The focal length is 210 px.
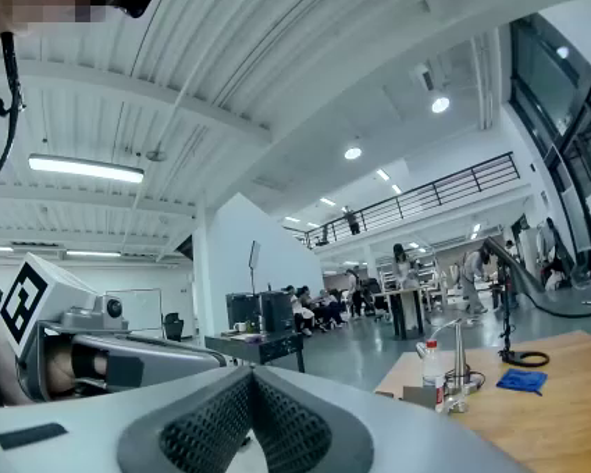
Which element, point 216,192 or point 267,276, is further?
point 267,276

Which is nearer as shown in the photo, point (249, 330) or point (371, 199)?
point (249, 330)

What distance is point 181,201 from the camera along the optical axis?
315.2 cm

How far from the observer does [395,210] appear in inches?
242.23

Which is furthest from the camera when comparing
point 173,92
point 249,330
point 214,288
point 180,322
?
point 180,322

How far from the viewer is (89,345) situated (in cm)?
8.8

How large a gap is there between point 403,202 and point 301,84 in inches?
214.22

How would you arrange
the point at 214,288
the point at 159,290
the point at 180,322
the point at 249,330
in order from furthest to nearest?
1. the point at 159,290
2. the point at 180,322
3. the point at 214,288
4. the point at 249,330

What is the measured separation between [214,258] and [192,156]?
1.49m

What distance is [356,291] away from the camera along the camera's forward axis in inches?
192.75

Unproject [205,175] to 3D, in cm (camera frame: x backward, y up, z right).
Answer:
(-271.7, 86.6, -121.3)

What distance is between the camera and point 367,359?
7.384 feet

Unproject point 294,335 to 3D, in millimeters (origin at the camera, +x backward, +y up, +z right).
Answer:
(-1703, -860, 6)

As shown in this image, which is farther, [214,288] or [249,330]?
[214,288]

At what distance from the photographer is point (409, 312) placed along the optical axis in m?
3.16

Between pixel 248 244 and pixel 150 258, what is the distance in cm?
245.5

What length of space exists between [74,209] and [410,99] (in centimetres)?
697.6

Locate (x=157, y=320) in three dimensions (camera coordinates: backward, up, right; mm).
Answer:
(-3805, -1829, -3055)

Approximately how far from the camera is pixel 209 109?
5.577ft

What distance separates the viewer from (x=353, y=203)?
21.709 feet

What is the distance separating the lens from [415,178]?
19.966 ft

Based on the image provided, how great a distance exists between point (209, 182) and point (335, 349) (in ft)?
10.12

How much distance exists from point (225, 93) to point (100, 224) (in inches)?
136.41
